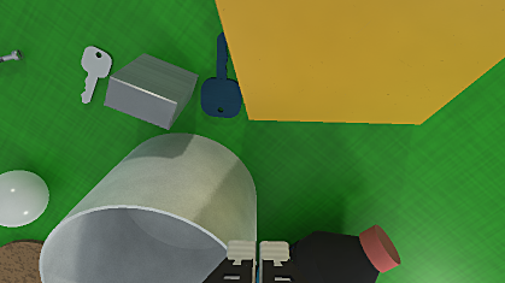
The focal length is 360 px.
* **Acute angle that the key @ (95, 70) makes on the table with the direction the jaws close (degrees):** 64
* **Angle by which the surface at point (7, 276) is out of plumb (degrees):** 90
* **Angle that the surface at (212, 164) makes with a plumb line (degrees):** 4
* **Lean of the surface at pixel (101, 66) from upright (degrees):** 89
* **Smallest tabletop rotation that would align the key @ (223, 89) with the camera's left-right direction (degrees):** 86
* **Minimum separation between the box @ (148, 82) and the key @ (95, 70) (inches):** 0.7
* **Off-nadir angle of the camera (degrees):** 28
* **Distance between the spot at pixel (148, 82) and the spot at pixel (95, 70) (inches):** 2.5
